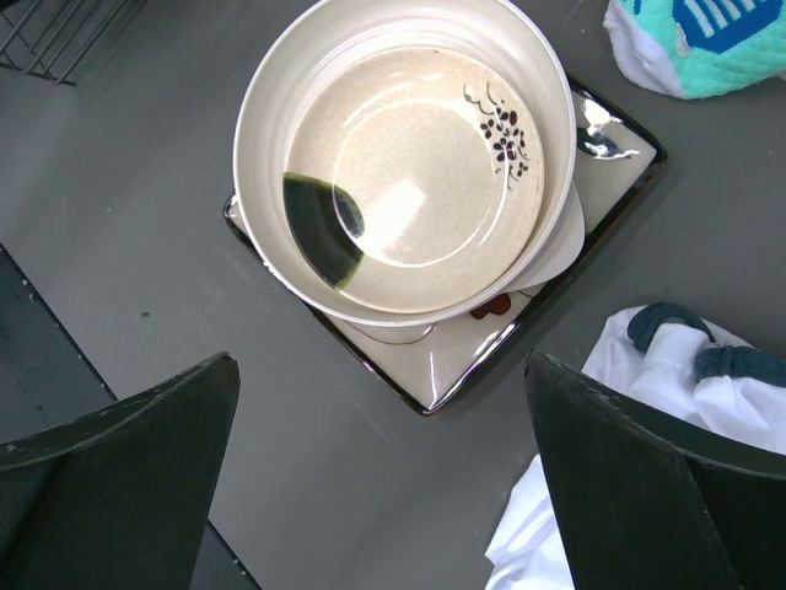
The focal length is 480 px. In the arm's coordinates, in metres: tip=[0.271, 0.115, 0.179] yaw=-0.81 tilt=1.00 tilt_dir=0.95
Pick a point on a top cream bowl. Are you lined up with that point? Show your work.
Top cream bowl: at (334, 36)
Going straight down, the gripper lands at: (451, 356)
Offset right in the picture ~ -0.063 m
Offset up in the picture ~ 0.190 m
Picture right, in the arm's axes = (cos(yaw), sin(yaw)) = (cos(-0.81), sin(-0.81)) = (0.689, -0.724)
Picture up, in the arm's axes = (-sin(yaw), cos(yaw)) = (0.724, 0.689)
Move = offset right * picture right + offset up * picture up = -0.063 * (0.689, -0.724) + 0.190 * (0.724, 0.689) = (0.094, 0.177) m
Goal = tip + move = (0.271, 0.115) + (0.094, 0.177) = (0.365, 0.292) m
Length of the move = sqrt(0.094**2 + 0.177**2) = 0.200 m
Lined up (within 0.02 m)? 0.200 >= 0.02, so no
